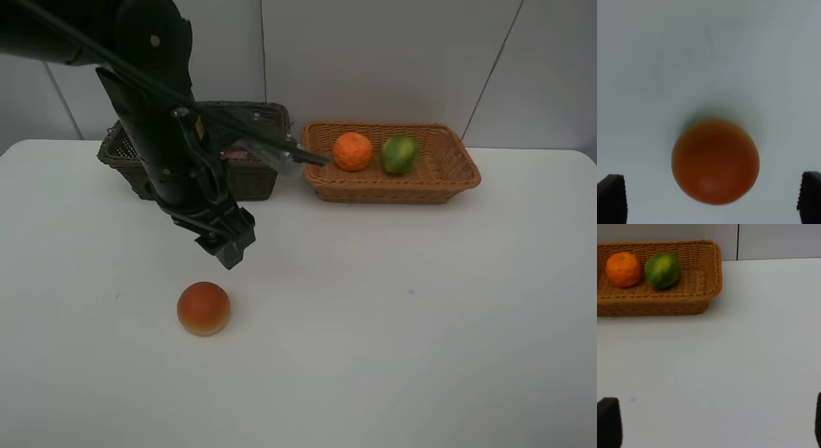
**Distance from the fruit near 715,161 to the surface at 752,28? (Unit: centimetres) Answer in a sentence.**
Measured in 3D, the distance from the surface at 752,28 to the fruit near 715,161 is 10 centimeters.

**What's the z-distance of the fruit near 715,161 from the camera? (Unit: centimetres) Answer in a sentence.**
The camera is separated from the fruit near 715,161 by 20 centimeters.

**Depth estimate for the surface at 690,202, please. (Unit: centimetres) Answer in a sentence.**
The estimated depth of the surface at 690,202 from the camera is 23 centimeters.

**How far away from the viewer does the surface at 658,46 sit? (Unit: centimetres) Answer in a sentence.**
The camera is separated from the surface at 658,46 by 20 centimeters.

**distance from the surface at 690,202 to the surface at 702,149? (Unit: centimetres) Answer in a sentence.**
The straight-line distance between the surface at 690,202 and the surface at 702,149 is 5 centimeters.

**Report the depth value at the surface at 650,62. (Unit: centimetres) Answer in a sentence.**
The distance from the camera to the surface at 650,62 is 21 centimeters.

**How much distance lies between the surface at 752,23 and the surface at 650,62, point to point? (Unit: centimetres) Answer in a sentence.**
The direct distance between the surface at 752,23 and the surface at 650,62 works out to 8 centimeters.

